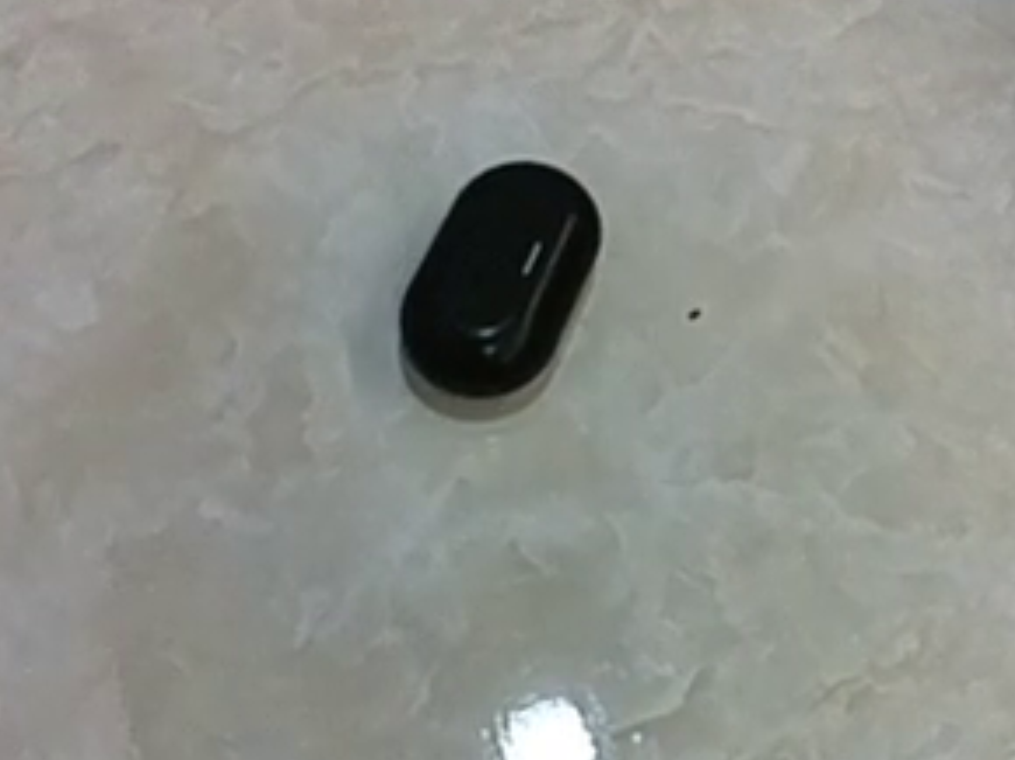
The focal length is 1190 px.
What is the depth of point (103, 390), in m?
0.278
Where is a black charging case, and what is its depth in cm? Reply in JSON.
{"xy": [495, 288], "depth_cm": 28.0}
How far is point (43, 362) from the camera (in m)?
0.278
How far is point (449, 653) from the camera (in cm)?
26.7
